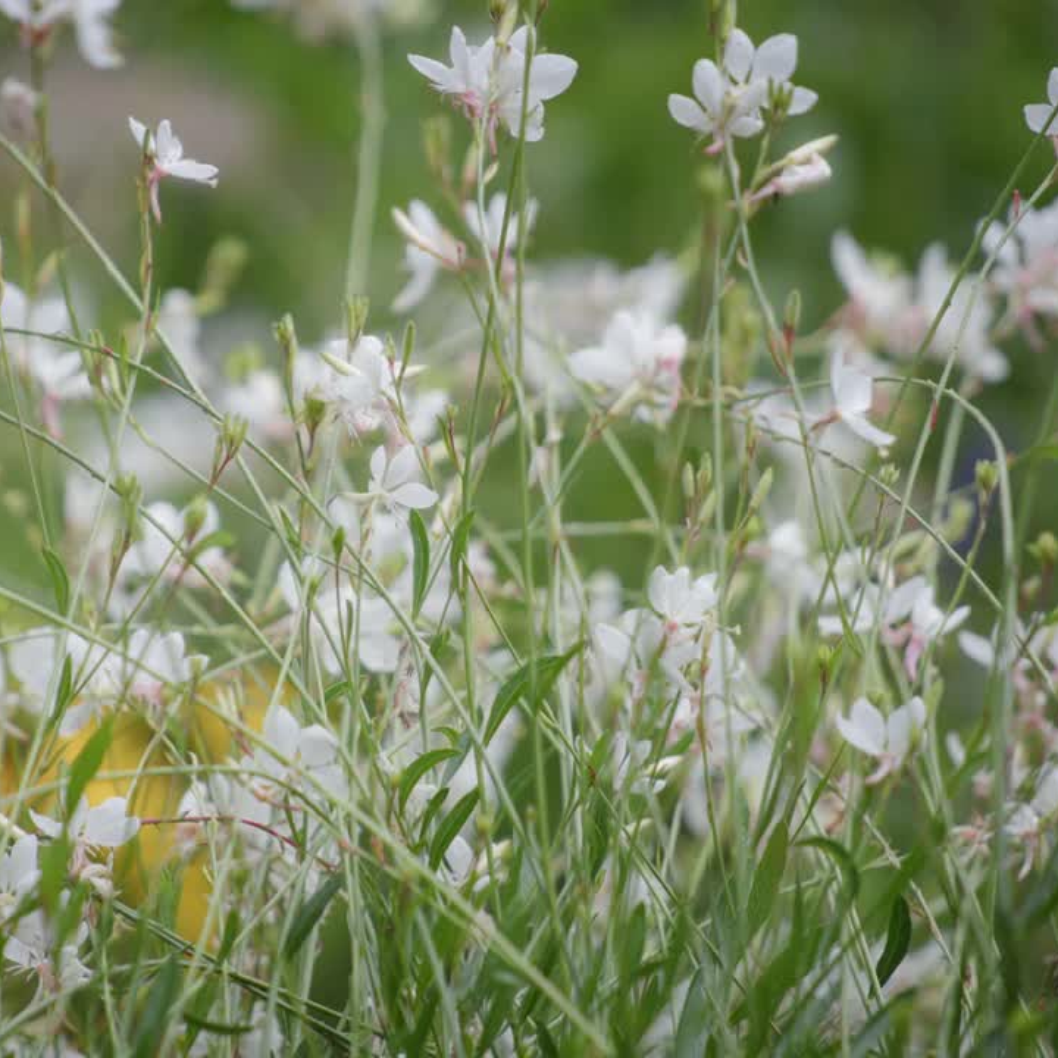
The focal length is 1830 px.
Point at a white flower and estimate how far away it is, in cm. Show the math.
Position in the image: (500, 81)
Opposite edges: (410, 62), (559, 94)
Span in pixels = √((559 − 410)² + (94 − 62)²) = 152 px
Physical span ≈ 3.0 cm
Depth = focal length × physical span ÷ span in pixels = 1830 × 3.0 ÷ 152 = 36.1 cm
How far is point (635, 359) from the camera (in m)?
0.40
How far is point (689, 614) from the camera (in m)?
0.36
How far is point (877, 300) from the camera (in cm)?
45.5
